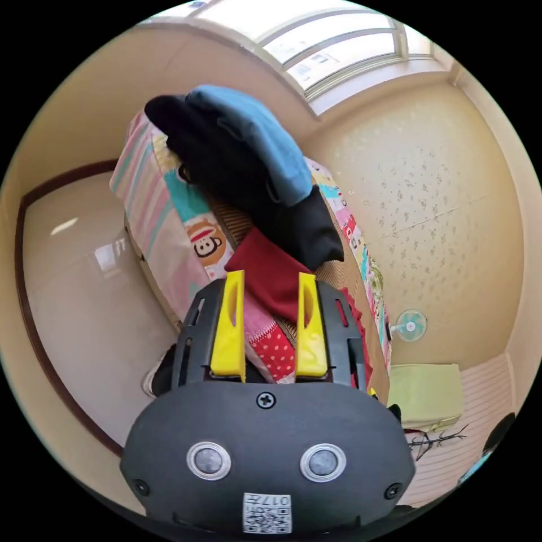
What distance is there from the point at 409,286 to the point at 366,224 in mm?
889

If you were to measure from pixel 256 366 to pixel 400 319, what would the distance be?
6.331ft

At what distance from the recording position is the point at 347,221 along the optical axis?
1.22 m

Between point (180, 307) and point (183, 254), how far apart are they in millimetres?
158

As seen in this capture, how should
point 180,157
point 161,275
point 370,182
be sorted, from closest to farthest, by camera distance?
point 180,157 < point 161,275 < point 370,182

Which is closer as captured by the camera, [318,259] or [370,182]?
[318,259]

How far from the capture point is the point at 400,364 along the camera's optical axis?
1817 mm

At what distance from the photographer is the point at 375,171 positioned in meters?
1.22

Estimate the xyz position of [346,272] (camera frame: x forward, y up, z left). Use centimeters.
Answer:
(80.1, 1.9, -39.9)

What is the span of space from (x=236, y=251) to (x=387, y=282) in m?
1.92

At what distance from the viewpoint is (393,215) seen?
130.8cm

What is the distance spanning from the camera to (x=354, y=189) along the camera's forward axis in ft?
4.64

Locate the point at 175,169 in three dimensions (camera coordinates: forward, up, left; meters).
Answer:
(0.248, 0.221, 0.200)

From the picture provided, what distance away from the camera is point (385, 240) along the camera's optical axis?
1.45m

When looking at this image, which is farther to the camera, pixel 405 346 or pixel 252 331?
pixel 405 346

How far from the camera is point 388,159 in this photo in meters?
1.09

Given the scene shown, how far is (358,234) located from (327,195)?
60.8 cm

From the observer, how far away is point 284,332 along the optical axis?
12.80 inches

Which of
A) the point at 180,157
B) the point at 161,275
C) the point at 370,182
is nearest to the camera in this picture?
the point at 180,157

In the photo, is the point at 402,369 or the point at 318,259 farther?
the point at 402,369

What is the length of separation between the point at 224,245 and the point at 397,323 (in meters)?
2.07

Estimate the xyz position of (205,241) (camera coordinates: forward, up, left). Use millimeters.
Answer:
(277, 64, 124)

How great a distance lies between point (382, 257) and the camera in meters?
1.53
